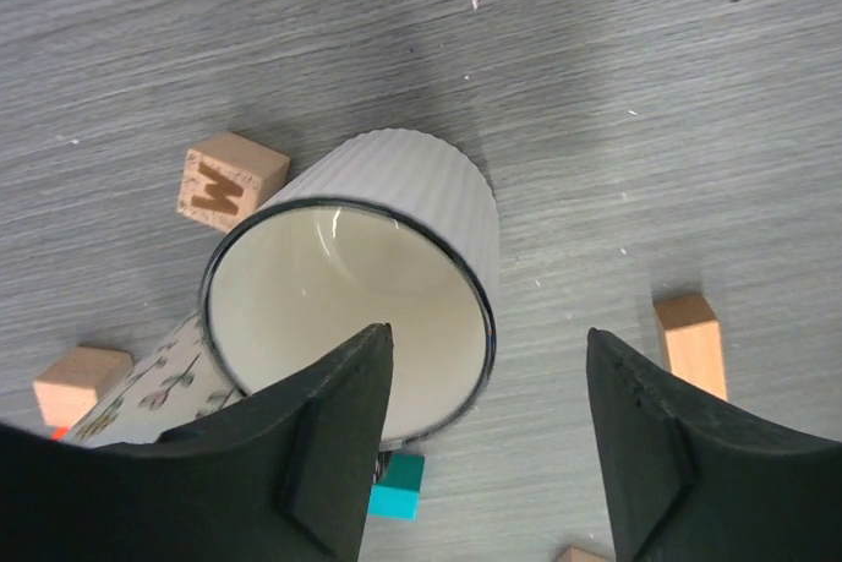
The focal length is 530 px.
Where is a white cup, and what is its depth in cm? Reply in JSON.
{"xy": [365, 249], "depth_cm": 24.5}
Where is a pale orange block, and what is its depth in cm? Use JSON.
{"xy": [235, 170], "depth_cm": 20.4}
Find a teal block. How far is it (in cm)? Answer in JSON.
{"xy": [398, 491], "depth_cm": 29.1}
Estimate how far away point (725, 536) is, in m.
0.061
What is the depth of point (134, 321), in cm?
27.4
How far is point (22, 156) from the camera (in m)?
0.233
